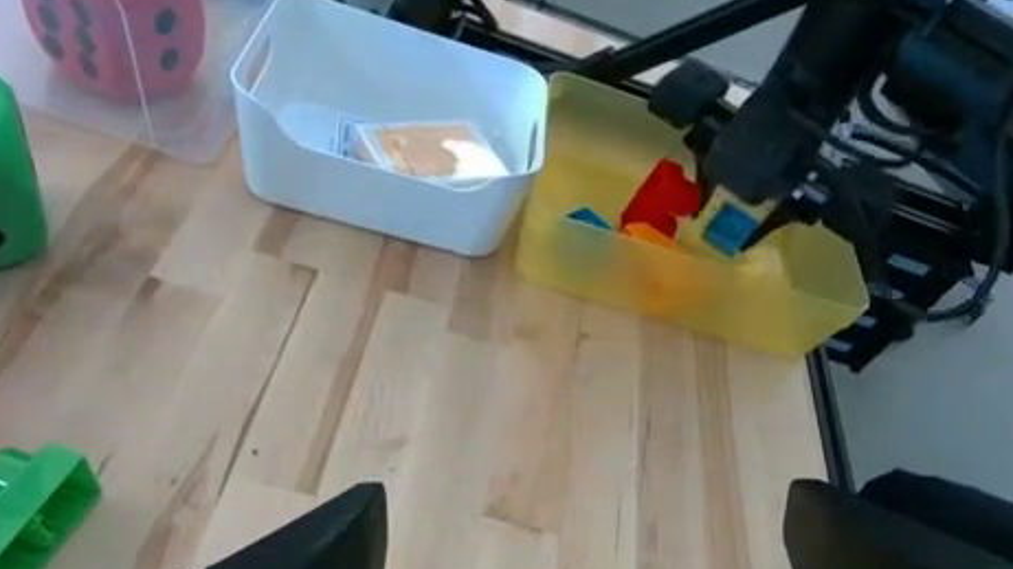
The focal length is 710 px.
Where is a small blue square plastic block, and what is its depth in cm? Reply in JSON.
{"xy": [730, 227], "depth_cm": 50.1}
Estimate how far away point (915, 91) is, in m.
0.41
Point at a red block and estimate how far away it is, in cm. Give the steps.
Position in the image: (119, 29)
Endpoints: (40, 42), (203, 42)
Span in pixels = 203 − 40 = 163 px
True span ≈ 10.4 cm
Depth = focal length × true span ÷ span in pixels = 710 × 10.4 ÷ 163 = 45.3 cm
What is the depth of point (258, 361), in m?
0.40
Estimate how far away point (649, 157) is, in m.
0.64
